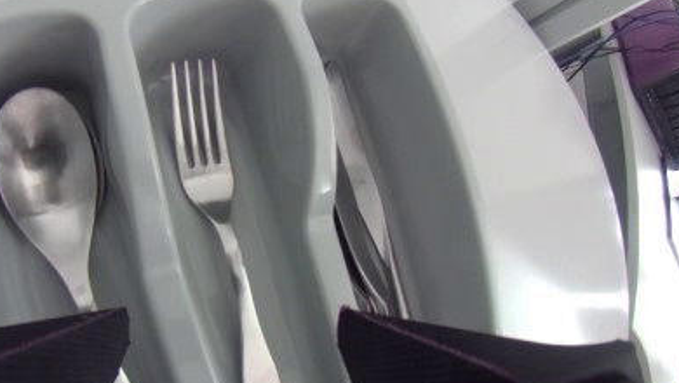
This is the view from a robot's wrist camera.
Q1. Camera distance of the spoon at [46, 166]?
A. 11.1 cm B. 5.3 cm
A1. A.

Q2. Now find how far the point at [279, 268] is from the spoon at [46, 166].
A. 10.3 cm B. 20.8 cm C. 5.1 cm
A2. A.

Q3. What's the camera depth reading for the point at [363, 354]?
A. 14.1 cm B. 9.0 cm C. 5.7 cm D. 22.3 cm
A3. B.

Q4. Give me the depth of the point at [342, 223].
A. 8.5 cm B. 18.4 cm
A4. B.

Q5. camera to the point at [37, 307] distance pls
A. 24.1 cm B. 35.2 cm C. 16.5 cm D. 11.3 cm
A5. D.

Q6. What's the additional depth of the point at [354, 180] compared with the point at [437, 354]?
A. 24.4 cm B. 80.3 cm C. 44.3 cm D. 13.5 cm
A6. D.

